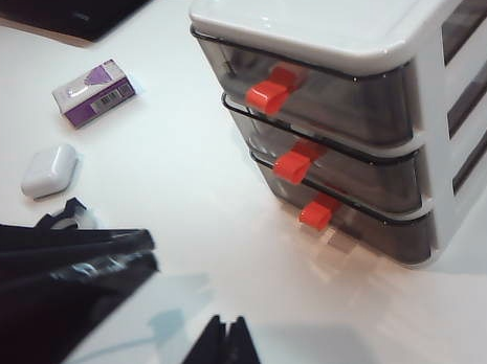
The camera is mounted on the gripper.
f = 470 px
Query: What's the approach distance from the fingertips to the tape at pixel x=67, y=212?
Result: 240 millimetres
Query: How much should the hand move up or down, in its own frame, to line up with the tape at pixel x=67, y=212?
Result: 165 millimetres down
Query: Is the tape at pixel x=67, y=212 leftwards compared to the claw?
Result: Yes
